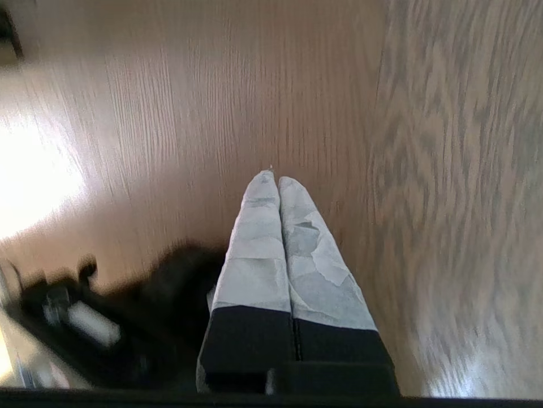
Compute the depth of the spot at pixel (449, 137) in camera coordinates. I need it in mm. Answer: around 302 mm
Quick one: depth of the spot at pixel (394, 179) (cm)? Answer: around 34.1 cm
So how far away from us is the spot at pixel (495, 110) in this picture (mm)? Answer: around 279 mm
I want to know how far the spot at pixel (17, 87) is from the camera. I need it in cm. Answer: around 60.2 cm
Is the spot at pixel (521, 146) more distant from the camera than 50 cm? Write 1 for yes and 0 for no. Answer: 0
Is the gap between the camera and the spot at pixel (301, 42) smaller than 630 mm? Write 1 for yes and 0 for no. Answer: 1
